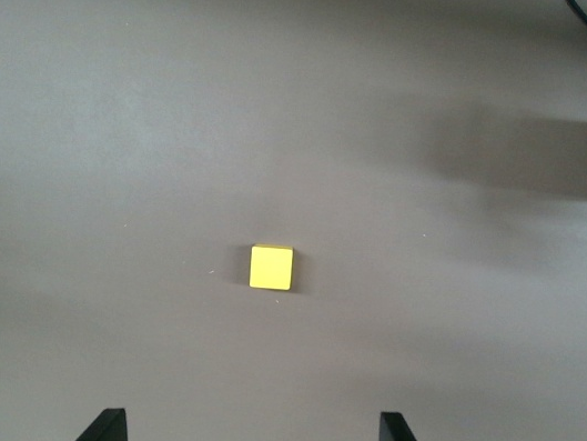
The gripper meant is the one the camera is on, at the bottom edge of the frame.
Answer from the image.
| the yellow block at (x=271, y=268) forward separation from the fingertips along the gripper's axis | 37cm |
